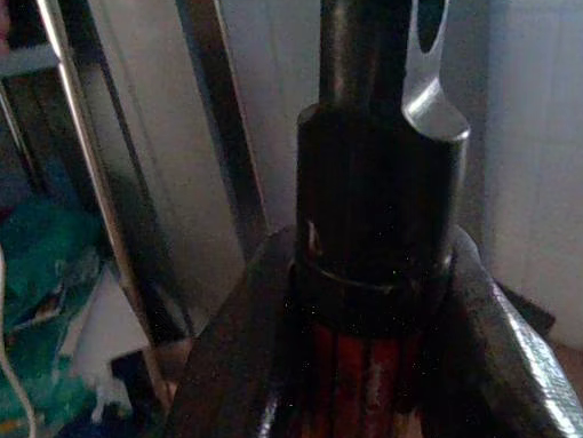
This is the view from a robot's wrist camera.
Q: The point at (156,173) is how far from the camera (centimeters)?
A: 61.1cm.
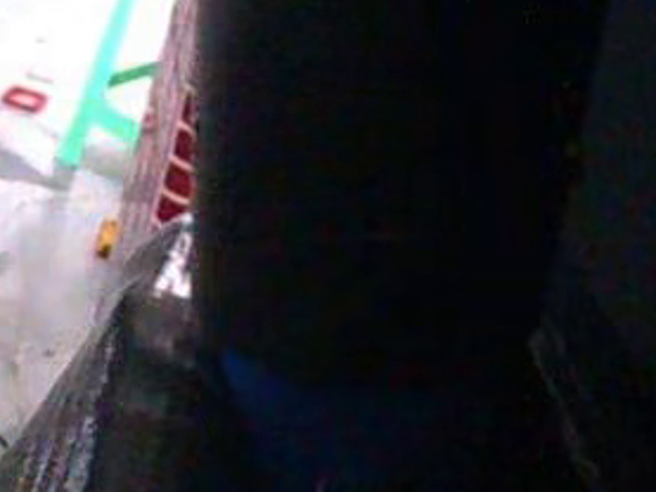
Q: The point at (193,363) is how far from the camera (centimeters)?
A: 6.7cm.
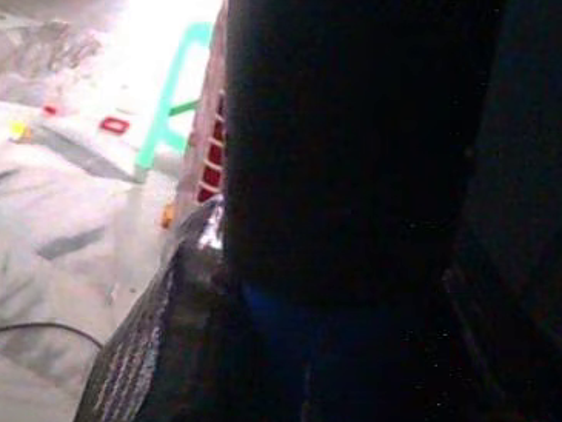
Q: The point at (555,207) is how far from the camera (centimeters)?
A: 37.9cm.
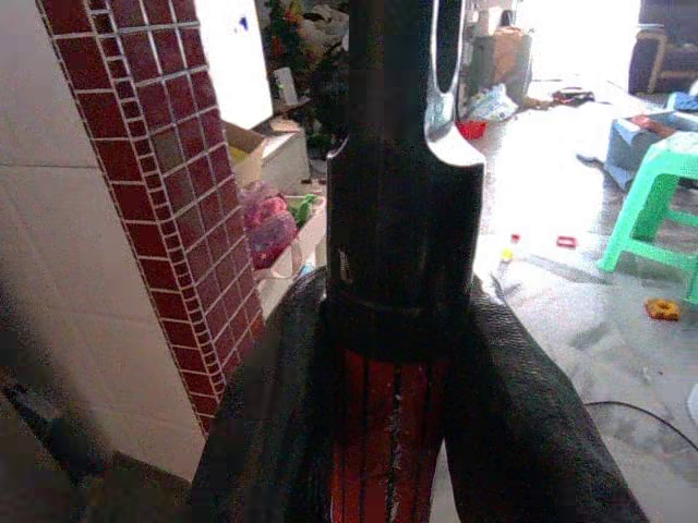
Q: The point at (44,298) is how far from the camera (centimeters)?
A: 66.4cm.
